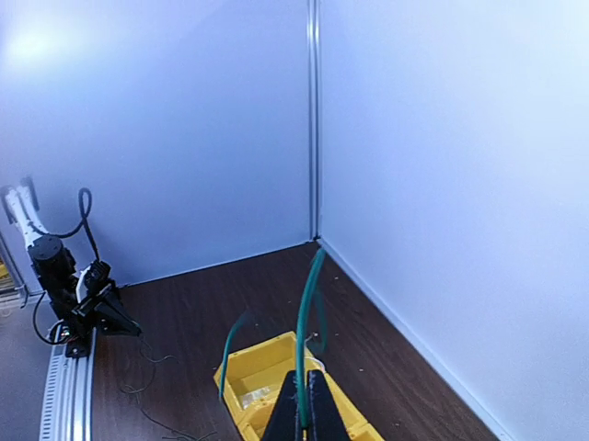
Q1. I'd like the distance from the camera to the spot at pixel 139,181. In cm, please. Just the number.
A1. 76.5

Q2. The spot at pixel 215,144 further away than the spot at pixel 364,378? (yes/no)
A2. yes

Q3. Does the camera see the spot at pixel 532,204 from a shorter distance than the spot at pixel 357,168? (yes/no)
A3. yes

Q4. Let me know the depth of the spot at pixel 261,101. In cm, please. Just the number.
A4. 81.9

Q5. How far does the camera sit from the spot at pixel 340,175 in cm? Just the number.
A5. 86.0

